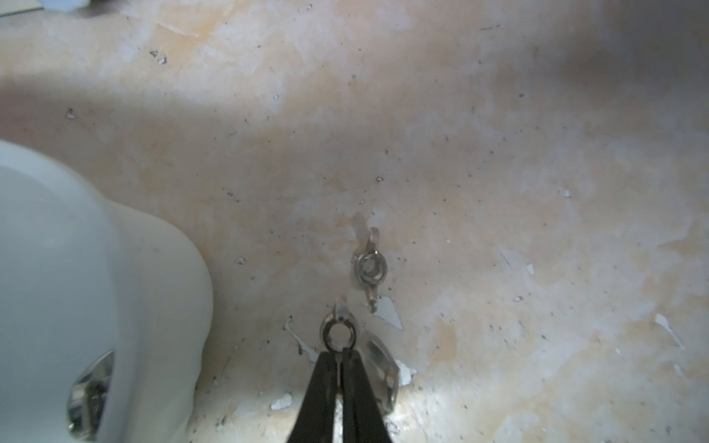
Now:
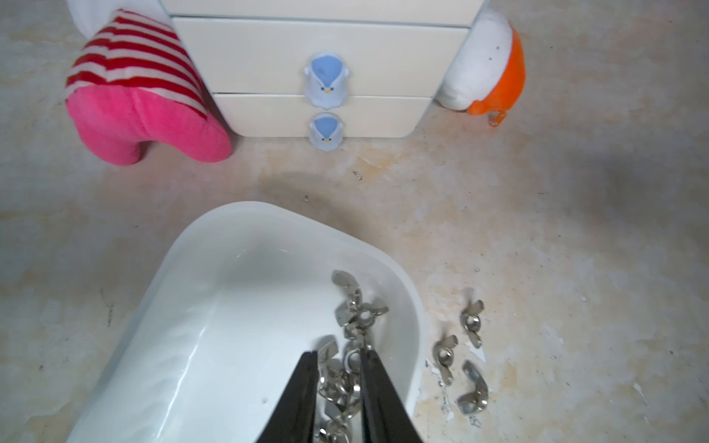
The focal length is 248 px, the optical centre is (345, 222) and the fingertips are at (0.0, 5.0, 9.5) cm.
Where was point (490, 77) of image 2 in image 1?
out of view
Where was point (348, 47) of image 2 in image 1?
out of view
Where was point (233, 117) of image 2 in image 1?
out of view
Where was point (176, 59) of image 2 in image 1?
out of view
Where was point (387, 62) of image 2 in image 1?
out of view
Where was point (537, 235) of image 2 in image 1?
[481, 101]
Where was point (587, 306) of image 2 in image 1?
[573, 205]
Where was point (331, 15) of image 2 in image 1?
out of view
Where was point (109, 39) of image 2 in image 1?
out of view
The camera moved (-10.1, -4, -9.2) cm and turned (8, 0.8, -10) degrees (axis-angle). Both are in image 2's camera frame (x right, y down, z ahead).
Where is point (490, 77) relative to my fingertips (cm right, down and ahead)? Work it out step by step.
Match in image 1: out of view, so can't triangulate
Depth by eye ≈ 21.2 cm
Right of the camera ≈ 12.5 cm
Down from the camera ≈ -11.6 cm
Offset = (right, down, depth) − fingertips = (12.5, -11.6, 21.2) − (0.0, 5.0, 9.5) = (12.5, -16.6, 11.7) cm
Is that point where the fingertips would close? no
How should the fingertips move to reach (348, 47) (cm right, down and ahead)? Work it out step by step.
Match in image 1: out of view, so can't triangulate
Depth by eye ≈ 15.7 cm
Right of the camera ≈ 0.2 cm
Down from the camera ≈ -10.4 cm
Offset = (right, down, depth) − fingertips = (0.2, -10.4, 15.7) − (0.0, 5.0, 9.5) = (0.2, -15.4, 6.2) cm
Is that point where the fingertips would close? no
